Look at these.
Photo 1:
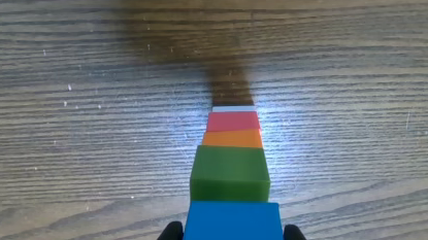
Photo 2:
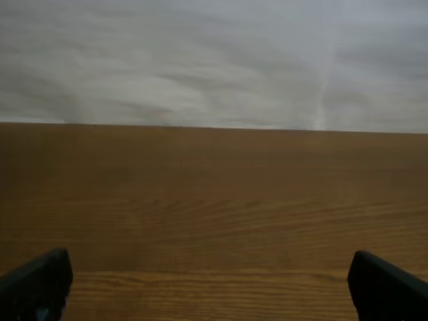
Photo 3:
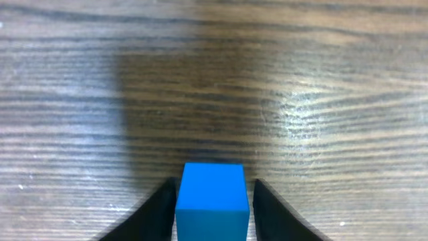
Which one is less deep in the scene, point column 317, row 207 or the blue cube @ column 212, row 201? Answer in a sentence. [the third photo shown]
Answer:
The nearer one is the blue cube @ column 212, row 201.
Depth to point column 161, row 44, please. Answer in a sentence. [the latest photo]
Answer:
It's roughly 8 cm from the lens.
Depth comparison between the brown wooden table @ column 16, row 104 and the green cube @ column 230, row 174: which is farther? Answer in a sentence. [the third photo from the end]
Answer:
The brown wooden table is the farther one.
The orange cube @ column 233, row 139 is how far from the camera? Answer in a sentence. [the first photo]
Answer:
That's 14 cm.
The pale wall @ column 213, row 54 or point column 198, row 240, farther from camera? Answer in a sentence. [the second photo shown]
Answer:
The pale wall @ column 213, row 54, it's more distant.
